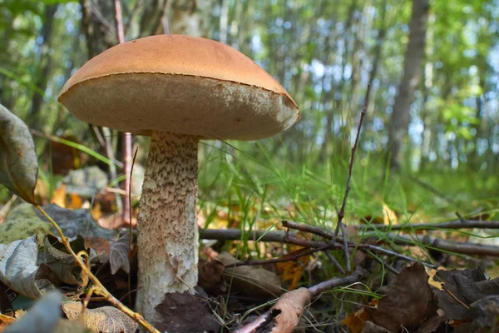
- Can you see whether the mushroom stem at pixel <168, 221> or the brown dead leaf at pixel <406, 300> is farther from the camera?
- the mushroom stem
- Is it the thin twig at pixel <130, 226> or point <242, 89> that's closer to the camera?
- point <242, 89>
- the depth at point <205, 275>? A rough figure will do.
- 239 millimeters
